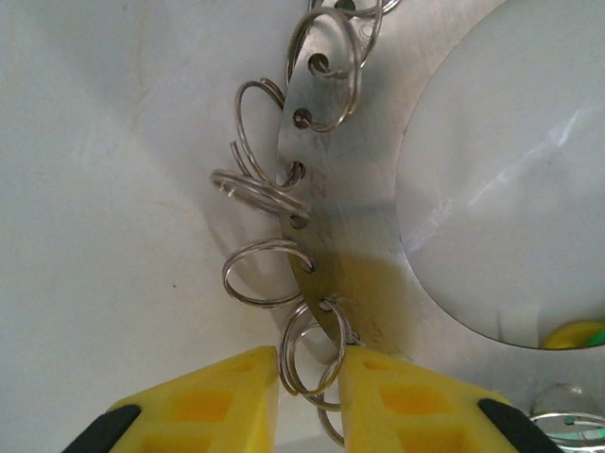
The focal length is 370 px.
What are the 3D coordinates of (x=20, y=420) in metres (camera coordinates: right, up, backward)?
(-0.086, -0.059, -0.112)

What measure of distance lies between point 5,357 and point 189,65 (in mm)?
97

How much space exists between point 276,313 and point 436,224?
0.157 ft

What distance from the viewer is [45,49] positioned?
0.08 m

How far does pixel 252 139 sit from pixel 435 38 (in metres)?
0.04

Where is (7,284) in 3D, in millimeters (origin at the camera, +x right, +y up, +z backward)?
(-78, -16, -97)

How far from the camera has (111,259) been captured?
95 millimetres

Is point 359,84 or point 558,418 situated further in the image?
point 558,418

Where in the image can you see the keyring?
[311, 263]

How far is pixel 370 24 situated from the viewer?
0.255ft

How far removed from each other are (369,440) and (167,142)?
7.3cm

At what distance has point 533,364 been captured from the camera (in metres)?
0.10

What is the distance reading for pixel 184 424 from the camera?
0.195 ft

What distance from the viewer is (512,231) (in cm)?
9.4

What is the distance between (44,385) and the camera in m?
0.11

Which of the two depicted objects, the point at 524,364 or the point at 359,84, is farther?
the point at 524,364

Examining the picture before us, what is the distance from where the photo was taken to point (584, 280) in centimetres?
9.9

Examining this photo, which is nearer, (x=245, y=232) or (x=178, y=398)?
(x=178, y=398)
